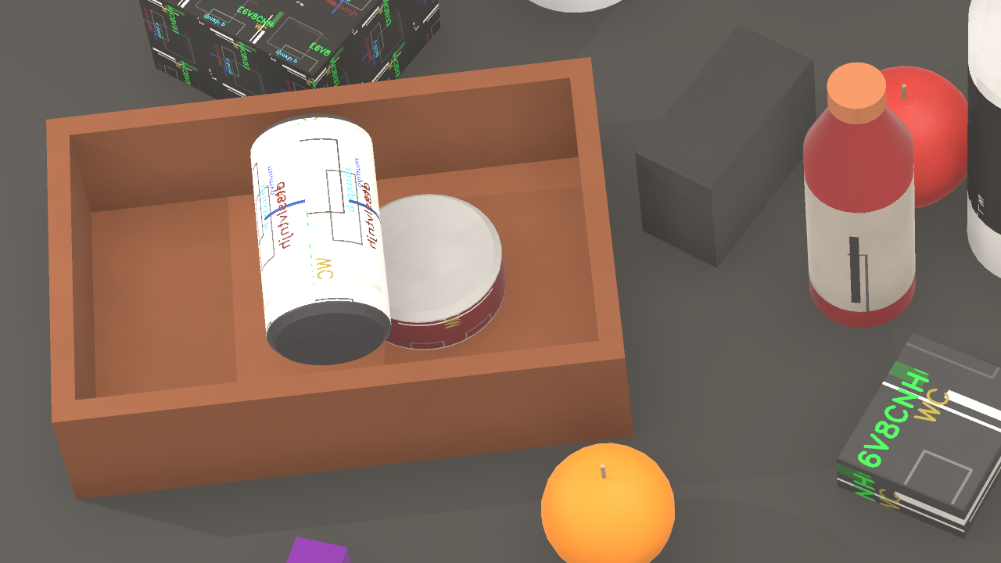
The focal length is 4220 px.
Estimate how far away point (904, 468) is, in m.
2.19
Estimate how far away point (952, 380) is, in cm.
221.9
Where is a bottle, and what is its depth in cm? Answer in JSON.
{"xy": [859, 202], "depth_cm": 218.5}
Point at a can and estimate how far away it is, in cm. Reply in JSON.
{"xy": [439, 270], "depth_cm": 227.7}
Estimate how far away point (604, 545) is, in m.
2.16
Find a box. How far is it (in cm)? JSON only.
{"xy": [929, 437], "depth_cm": 220.0}
